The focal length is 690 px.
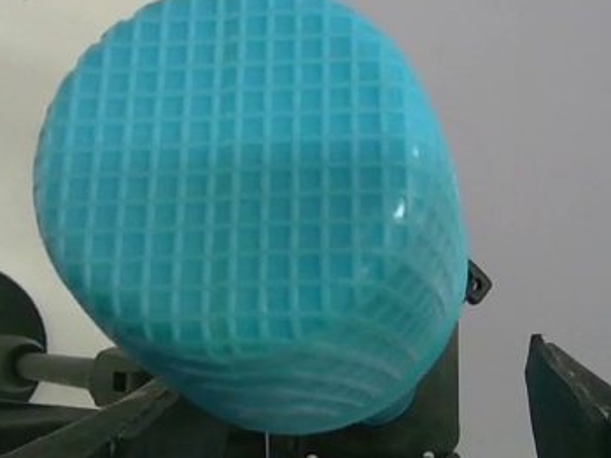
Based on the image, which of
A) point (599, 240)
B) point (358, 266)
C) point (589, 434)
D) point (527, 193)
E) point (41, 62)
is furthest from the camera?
point (41, 62)

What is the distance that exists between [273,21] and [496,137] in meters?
0.381

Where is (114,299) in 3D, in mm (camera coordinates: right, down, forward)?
(-16, 6, 60)

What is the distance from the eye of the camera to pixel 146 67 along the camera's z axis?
0.065 meters

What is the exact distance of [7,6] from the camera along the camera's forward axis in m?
0.472

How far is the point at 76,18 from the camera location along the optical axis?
1.640 ft

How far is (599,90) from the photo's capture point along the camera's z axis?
37.3 centimetres

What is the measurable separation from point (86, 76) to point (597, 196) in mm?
345

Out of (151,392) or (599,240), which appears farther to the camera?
(599,240)

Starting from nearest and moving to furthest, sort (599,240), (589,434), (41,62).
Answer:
(589,434)
(599,240)
(41,62)

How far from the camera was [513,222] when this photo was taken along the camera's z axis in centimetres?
40.2

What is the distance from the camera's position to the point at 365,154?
0.060 metres

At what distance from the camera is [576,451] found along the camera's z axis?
0.097 meters

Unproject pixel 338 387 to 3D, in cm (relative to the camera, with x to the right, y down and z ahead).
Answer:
(0.4, 1.7, 7.2)

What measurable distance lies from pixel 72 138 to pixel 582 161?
35.7 centimetres

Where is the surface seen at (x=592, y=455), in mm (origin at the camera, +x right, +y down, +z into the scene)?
(39, 31, 89)

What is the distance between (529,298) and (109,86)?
1.160 feet

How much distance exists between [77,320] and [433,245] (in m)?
0.447

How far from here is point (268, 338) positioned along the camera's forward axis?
58mm

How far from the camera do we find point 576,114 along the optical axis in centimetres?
38.1

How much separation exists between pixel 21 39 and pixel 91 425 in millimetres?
430
